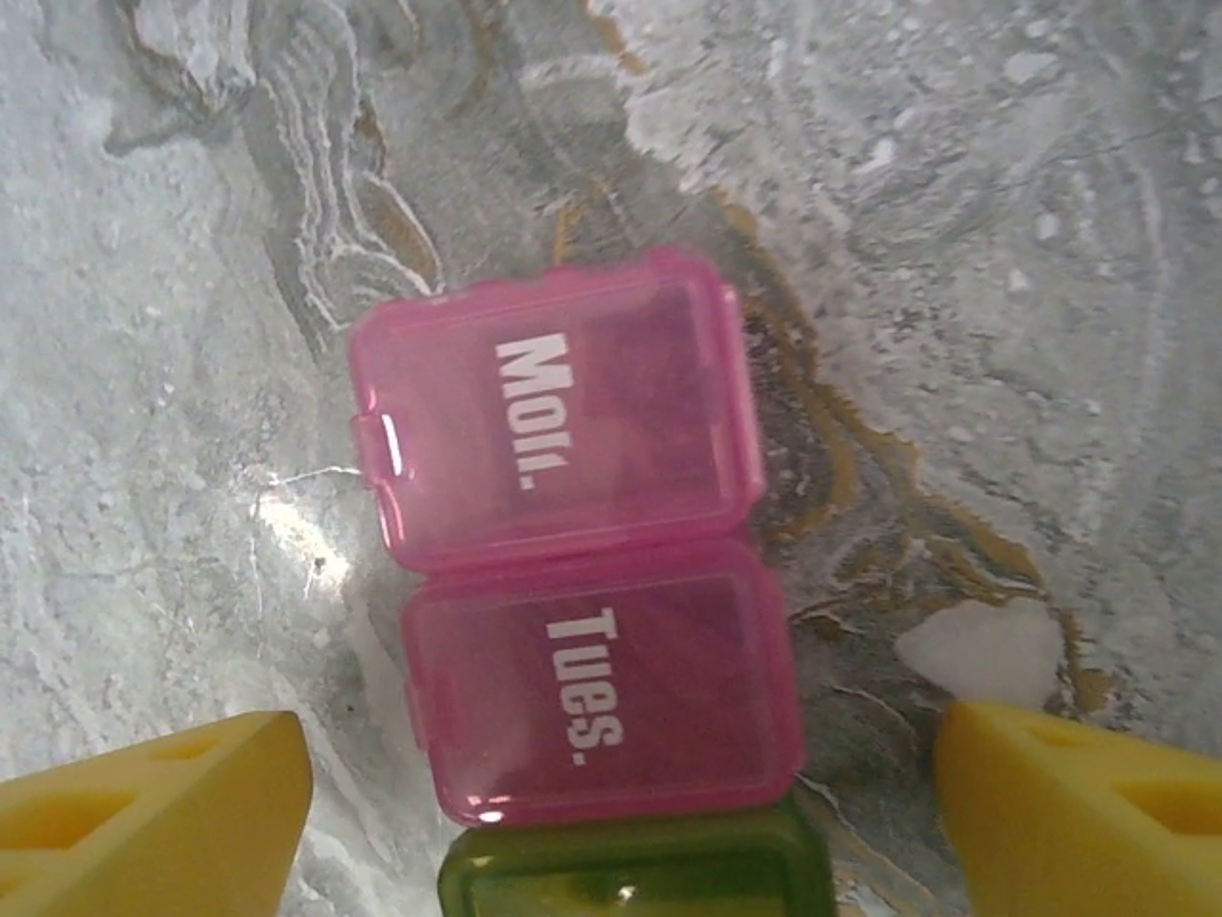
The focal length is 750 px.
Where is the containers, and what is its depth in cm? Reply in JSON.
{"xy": [573, 574], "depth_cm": 7.6}
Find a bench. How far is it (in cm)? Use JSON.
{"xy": [172, 287], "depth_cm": 10.2}
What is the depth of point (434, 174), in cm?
9.6
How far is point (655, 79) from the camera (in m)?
0.091
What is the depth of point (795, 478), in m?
0.094
